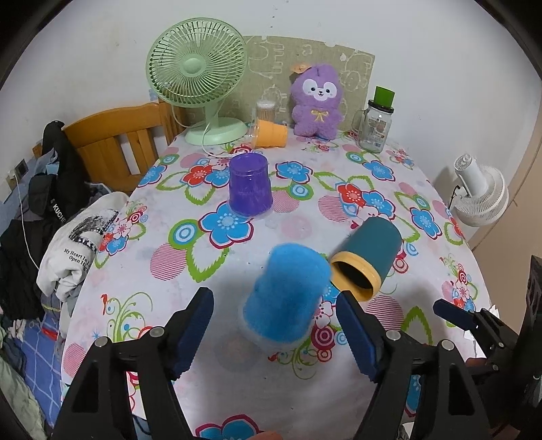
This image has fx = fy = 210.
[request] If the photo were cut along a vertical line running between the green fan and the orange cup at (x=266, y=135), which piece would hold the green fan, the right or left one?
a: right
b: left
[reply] b
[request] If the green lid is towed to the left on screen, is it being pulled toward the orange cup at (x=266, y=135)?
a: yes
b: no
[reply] a
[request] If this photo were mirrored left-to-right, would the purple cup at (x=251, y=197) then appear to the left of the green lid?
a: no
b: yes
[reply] a
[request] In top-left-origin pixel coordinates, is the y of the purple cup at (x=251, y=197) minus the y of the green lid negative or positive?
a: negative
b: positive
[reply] b
